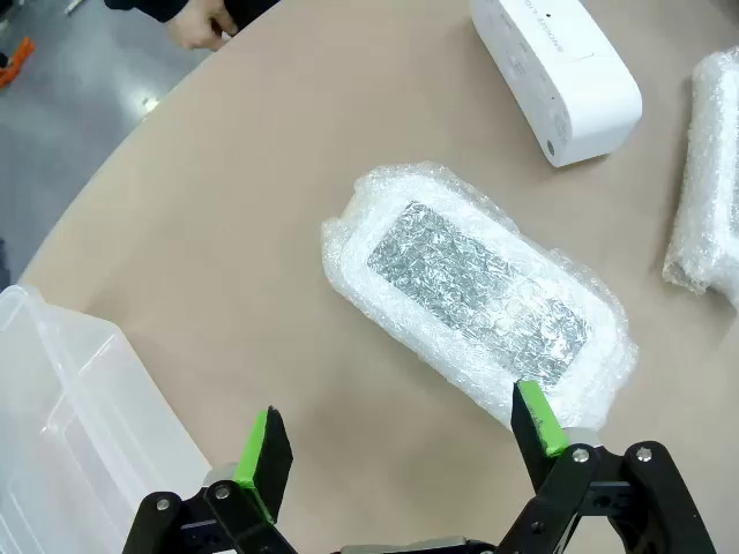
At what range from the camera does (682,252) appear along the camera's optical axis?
0.187 m

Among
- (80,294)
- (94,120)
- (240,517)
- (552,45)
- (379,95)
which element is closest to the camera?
(240,517)

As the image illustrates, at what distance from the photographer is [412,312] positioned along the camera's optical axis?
197 millimetres

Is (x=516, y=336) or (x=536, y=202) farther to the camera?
(x=536, y=202)

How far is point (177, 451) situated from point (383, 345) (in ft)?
0.488

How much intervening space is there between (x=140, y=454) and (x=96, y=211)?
0.734ft

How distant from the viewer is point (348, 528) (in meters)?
0.239

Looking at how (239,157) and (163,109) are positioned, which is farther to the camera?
(163,109)

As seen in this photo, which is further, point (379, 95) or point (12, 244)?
point (12, 244)

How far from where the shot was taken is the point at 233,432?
26.1cm

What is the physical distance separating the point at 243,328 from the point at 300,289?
4.8cm

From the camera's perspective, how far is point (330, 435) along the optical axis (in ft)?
0.816

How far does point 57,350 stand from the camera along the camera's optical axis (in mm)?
180

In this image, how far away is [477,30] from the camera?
10.17 inches

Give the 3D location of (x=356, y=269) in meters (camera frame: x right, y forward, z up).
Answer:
(-0.006, 0.204, 0.006)

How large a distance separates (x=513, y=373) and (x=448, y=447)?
0.256 ft

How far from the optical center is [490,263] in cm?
19.3

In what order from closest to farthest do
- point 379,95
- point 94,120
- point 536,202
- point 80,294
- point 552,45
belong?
point 552,45
point 536,202
point 379,95
point 80,294
point 94,120

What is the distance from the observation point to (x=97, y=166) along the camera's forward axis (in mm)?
1391

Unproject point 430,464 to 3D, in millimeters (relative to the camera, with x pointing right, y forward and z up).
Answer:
(37, 235, -110)

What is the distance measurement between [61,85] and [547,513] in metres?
2.394

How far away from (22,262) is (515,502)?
208.6 cm

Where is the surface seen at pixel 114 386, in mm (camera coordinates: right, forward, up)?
(-154, 215, -63)
